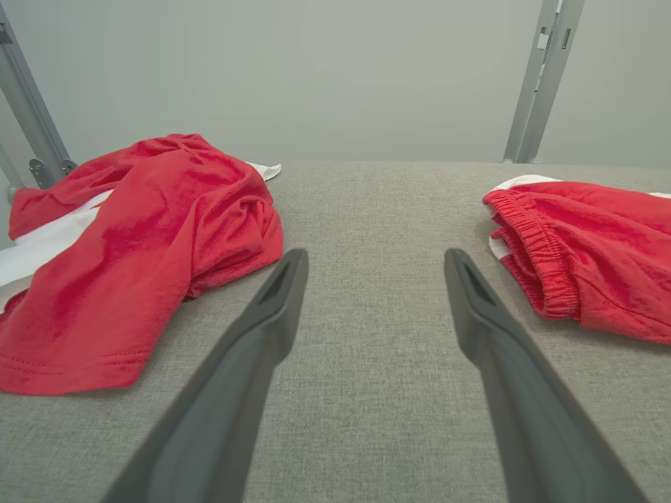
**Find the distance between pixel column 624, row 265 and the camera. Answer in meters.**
0.184 meters.

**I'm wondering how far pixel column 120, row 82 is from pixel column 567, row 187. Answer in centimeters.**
79.5 centimeters.

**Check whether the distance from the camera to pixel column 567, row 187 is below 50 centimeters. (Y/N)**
Y.

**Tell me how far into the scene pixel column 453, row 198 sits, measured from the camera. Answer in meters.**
0.333 meters.

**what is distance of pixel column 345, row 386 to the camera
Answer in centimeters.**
19.0 centimeters.

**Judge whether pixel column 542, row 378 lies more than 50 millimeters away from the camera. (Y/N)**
Y.

